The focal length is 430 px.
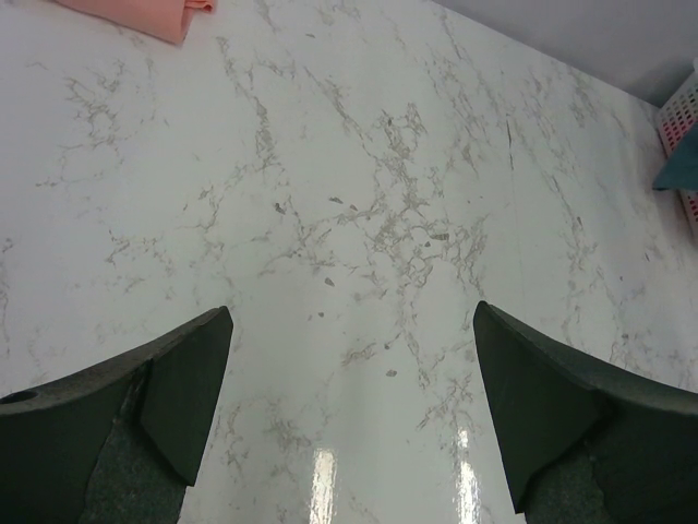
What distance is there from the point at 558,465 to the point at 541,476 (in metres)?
0.010

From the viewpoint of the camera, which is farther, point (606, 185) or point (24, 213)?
point (606, 185)

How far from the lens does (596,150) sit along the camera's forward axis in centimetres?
66.4

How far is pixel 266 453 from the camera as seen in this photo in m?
0.338

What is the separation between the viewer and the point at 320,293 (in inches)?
15.91

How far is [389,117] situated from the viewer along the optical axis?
52.1cm

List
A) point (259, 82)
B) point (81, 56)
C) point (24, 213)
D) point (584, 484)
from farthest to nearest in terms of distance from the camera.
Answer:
1. point (259, 82)
2. point (81, 56)
3. point (24, 213)
4. point (584, 484)

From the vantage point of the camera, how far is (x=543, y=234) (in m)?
0.549

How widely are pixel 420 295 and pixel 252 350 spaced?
18.1 cm

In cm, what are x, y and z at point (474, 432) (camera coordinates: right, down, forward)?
(11.7, 16.4, 41.3)

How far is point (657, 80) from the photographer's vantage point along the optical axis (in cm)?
75.2

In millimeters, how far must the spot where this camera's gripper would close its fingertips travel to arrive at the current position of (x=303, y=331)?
244

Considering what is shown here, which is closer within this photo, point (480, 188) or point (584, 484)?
point (584, 484)

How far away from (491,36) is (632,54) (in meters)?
0.255

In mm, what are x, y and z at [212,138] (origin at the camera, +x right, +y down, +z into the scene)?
(-141, -124, 419)

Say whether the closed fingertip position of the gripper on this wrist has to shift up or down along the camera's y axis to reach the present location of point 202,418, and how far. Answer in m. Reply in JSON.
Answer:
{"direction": "down", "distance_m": 0.026}

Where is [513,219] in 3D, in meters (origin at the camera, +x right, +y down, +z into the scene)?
(0.199, -0.055, 0.537)

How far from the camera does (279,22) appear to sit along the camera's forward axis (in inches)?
20.04

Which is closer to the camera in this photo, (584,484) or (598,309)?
(584,484)

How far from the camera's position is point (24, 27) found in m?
0.388

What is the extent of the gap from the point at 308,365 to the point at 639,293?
0.479m

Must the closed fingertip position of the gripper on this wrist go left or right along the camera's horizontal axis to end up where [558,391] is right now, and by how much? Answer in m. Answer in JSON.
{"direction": "right", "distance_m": 0.044}

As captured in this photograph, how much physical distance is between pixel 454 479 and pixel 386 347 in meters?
0.134

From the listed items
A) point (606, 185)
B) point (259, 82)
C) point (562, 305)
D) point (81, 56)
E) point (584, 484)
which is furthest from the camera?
point (606, 185)

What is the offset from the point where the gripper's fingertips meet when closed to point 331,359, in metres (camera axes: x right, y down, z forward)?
(-0.020, 0.068, 0.236)

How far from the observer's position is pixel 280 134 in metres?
0.451

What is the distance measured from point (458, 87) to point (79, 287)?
20.34 inches
